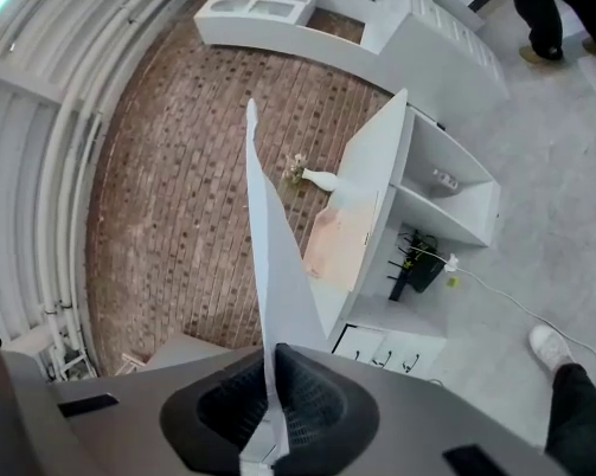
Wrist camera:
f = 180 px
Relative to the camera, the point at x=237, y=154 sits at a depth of 1.135 meters.
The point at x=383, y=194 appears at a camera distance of 0.596 meters.
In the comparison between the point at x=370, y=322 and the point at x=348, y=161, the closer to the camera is the point at x=370, y=322.
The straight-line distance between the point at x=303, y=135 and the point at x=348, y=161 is 0.376 meters.
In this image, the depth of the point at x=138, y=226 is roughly 1.081 meters.
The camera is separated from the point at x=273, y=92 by 1.130 meters.
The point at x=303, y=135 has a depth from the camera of 1.177 meters.
